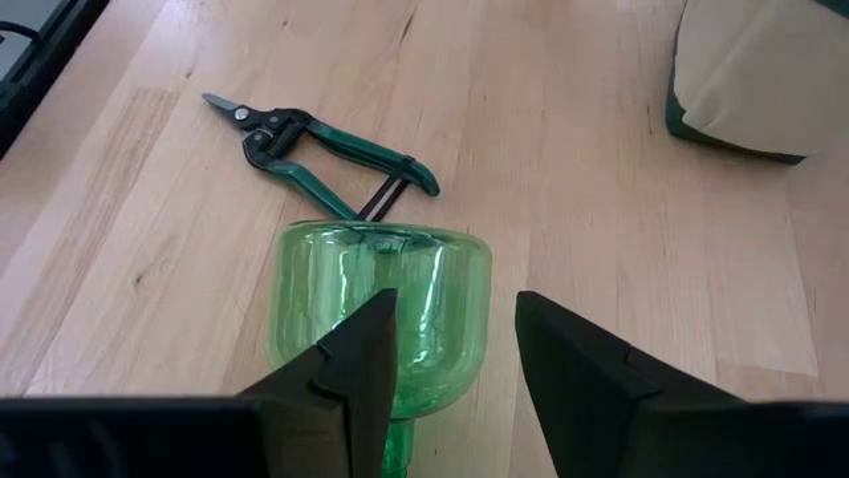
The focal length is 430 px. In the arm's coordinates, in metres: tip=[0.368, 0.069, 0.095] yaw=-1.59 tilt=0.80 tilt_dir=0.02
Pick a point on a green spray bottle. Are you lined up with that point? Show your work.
Green spray bottle: at (442, 315)
Where the gripper would land, going straight down: (461, 336)
Error right in the image ≈ -0.005 m
Error up in the image ≈ 0.006 m
Image right, in the arm's axes = (cos(yaw), sin(yaw)) = (cos(-1.59), sin(-1.59)) = (-0.019, -1.000)
Image up, in the arm's axes = (-sin(yaw), cos(yaw)) = (1.000, -0.019)
Move = error right · image right + error up · image up = -0.005 · (-0.019, -1.000) + 0.006 · (1.000, -0.019) = (0.006, 0.005) m
Target = tip + move = (0.368, 0.069) + (0.006, 0.005) = (0.374, 0.074) m
Length of the move = √(0.006² + 0.005²) = 0.008 m
Lined up (within 0.02 m)? 0.008 < 0.02, so yes
